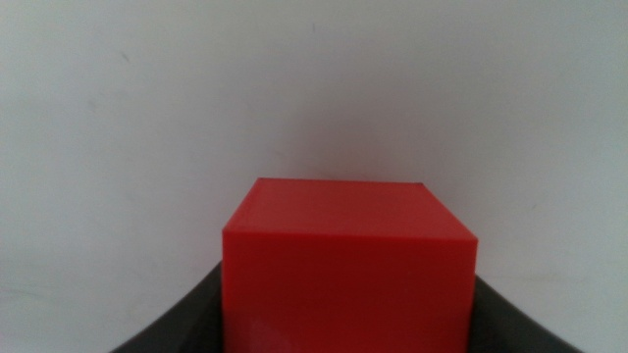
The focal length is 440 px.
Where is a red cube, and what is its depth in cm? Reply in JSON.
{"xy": [347, 264], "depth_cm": 9.1}
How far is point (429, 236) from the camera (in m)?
0.09
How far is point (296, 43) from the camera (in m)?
0.14
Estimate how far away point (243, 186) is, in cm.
15.1
